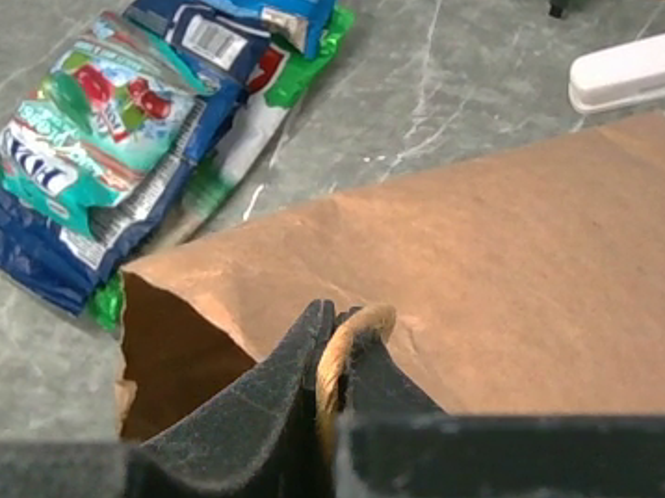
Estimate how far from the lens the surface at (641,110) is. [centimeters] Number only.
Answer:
48.5
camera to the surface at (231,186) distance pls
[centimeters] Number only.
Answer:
54.3
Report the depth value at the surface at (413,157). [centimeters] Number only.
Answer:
52.2
